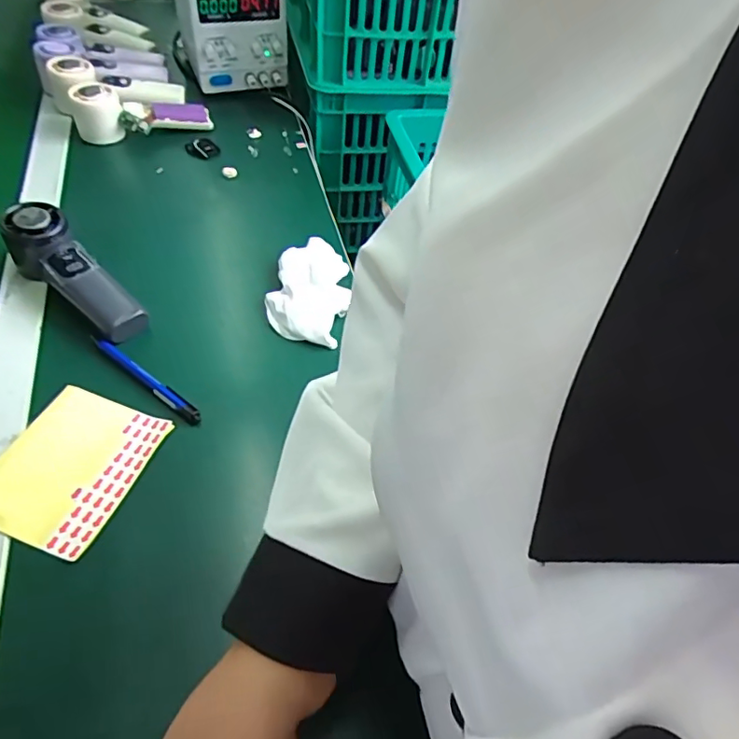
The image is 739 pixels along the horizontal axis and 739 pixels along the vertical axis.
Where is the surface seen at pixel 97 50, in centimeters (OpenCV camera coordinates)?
(-38.4, -45.0, 77.3)

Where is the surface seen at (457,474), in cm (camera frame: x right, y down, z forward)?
(2.2, 2.6, 13.4)

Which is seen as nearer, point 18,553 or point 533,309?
point 533,309

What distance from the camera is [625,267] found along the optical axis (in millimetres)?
121

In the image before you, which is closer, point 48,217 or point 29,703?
point 29,703

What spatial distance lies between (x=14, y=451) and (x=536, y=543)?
42.6 cm

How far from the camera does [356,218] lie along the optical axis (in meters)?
0.890

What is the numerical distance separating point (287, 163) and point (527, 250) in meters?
0.638

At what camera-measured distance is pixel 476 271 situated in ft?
0.451

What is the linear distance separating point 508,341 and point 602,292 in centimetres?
2.3

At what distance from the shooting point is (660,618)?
0.104 meters

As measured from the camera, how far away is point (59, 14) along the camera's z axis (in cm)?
81.0

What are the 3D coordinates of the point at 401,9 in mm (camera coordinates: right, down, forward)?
(40, -443, 673)

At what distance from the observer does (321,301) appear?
53.0 centimetres

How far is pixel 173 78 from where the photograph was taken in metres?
0.765

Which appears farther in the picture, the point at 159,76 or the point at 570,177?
the point at 159,76

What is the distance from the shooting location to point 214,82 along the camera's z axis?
77.6cm

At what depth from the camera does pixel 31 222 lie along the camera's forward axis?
50.3 centimetres

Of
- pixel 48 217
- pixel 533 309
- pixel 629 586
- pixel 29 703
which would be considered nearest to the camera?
pixel 629 586

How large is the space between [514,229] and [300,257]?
0.447 metres

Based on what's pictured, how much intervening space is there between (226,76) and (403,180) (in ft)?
1.008

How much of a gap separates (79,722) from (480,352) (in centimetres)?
34.2

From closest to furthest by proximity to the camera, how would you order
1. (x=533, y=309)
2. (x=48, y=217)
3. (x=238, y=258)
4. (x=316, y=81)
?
(x=533, y=309)
(x=48, y=217)
(x=238, y=258)
(x=316, y=81)
